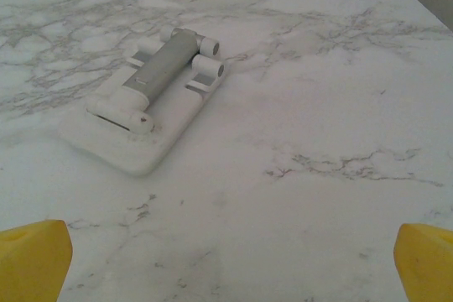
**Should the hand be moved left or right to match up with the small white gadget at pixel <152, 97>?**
left

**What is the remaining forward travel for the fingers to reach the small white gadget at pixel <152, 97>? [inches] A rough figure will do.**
4

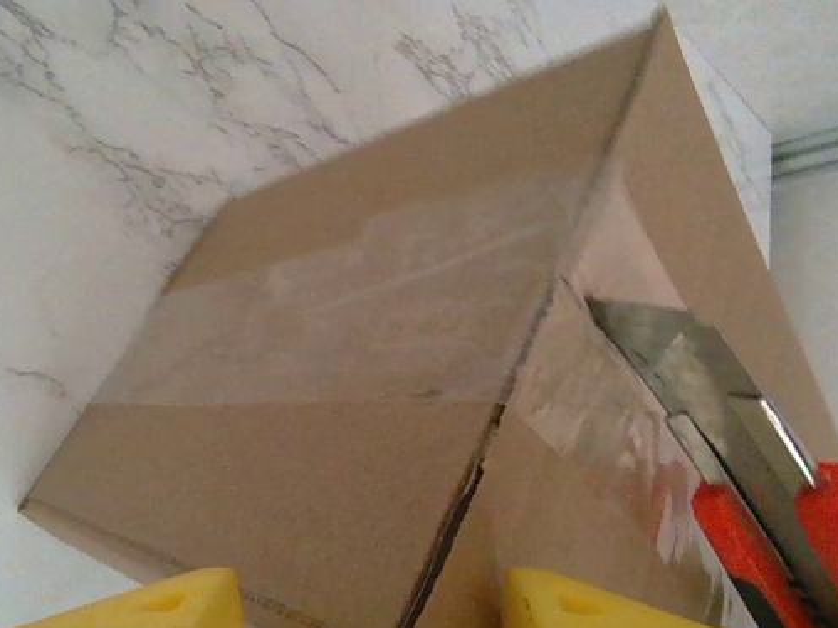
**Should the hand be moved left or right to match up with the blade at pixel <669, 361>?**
right

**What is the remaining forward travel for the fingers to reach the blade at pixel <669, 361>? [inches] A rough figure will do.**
1

